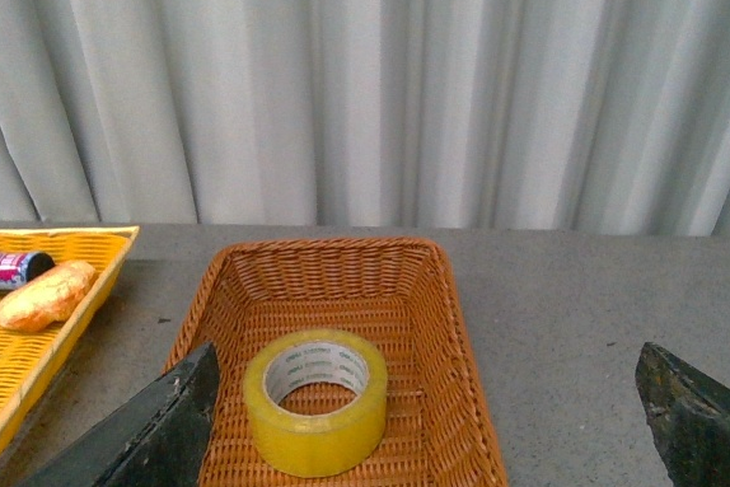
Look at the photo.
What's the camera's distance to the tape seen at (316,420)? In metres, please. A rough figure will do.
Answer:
0.34 metres.
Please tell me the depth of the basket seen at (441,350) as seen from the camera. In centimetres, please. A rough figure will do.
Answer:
43 centimetres.
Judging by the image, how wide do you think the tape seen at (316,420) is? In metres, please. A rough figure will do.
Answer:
0.10 metres.
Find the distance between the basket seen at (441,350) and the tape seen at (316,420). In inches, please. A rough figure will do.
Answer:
5 inches.
